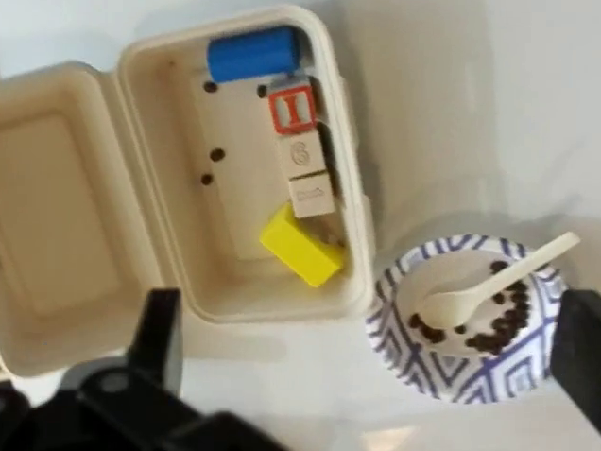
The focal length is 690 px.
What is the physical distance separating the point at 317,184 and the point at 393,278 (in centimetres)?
9.4

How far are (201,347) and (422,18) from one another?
34.5cm

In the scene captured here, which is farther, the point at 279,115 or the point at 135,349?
the point at 279,115

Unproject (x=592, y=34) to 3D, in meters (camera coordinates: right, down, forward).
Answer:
(0.186, -0.123, 0.472)

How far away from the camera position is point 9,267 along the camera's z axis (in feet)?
1.743

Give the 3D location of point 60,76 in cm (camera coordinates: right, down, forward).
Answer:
(-16.9, -10.5, 47.6)

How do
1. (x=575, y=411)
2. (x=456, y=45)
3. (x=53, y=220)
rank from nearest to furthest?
(x=456, y=45)
(x=53, y=220)
(x=575, y=411)

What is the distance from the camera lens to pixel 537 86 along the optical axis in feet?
1.609

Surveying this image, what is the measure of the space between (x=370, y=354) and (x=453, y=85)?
0.240 metres

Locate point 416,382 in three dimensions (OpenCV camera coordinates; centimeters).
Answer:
(9.3, 12.8, 57.0)

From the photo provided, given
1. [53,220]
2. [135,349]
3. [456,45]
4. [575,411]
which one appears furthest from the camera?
[575,411]

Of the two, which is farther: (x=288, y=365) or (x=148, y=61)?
(x=288, y=365)

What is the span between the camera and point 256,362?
2.080 ft

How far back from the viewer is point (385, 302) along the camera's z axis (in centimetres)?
54.9

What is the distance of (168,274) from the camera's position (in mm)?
554

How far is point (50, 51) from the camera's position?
0.537 metres

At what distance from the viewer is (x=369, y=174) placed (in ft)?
1.764

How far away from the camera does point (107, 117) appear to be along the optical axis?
49.3cm

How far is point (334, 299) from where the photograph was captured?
0.551 m

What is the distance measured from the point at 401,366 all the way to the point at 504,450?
136 mm

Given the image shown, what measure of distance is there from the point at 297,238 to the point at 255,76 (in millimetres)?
128

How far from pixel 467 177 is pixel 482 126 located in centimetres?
3.9

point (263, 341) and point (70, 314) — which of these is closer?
point (70, 314)
